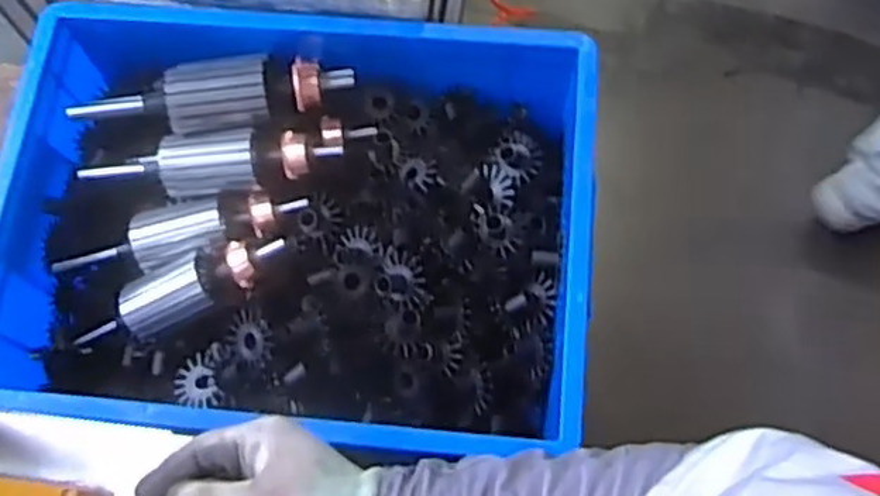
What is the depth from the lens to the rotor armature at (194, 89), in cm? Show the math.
Opposite edges: (68, 117), (354, 73)
Actual size parallel to the image plane ≈ 23.7 cm
Size in pixels = √((354 − 68)² + (117 − 73)²) = 289 px
Focal length ≈ 890 px
Distance from the camera = focal length × actual size ÷ size in pixels = 890 × 23.7 ÷ 289 = 73.0 cm
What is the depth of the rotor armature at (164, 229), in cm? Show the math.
Opposite edges: (55, 272), (306, 198)
Actual size parallel to the image plane ≈ 22.7 cm
Size in pixels = √((306 − 55)² + (272 − 198)²) = 262 px
Distance from the camera = focal length × actual size ÷ size in pixels = 890 × 22.7 ÷ 262 = 77.1 cm
